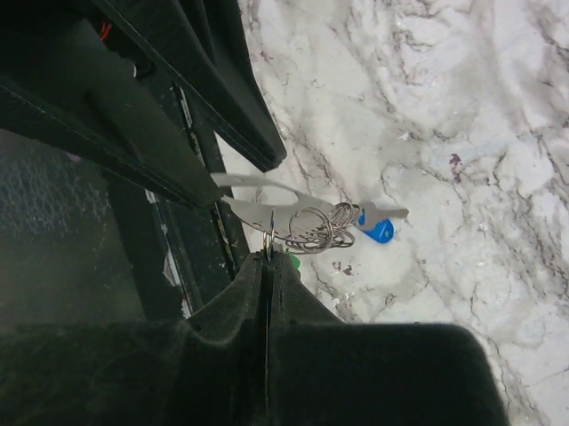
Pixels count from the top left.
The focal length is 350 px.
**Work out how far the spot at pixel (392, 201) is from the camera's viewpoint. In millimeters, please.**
312 mm.

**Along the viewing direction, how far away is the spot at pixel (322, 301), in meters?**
0.342 m.

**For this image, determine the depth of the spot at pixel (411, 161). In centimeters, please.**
30.4 cm.

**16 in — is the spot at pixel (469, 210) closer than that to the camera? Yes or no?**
Yes.

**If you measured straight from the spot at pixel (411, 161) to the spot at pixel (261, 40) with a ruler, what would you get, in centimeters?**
18.4 cm.

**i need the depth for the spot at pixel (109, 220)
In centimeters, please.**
41.2 cm.

